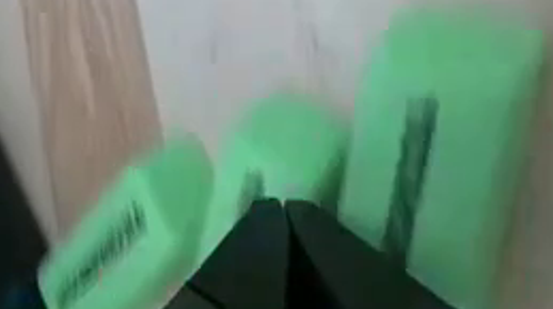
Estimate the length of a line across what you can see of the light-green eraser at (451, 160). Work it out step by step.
Physical size ≈ 2.4 cm
Opposite edges: (351, 139), (519, 175)
Apparent size = sqrt((519 - 351)^2 + (175 - 139)^2) = 172 px
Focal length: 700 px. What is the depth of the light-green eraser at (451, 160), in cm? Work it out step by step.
Depth = focal length * physical size / apparent size = 700 * 2.4 / 172 = 9.8 cm
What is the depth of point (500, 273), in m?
0.09
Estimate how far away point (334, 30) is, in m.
0.11
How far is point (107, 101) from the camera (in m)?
0.16
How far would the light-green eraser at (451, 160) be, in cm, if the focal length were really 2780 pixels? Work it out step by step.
Depth = focal length * physical size / apparent size = 2780 * 2.4 / 172 = 38.8 cm
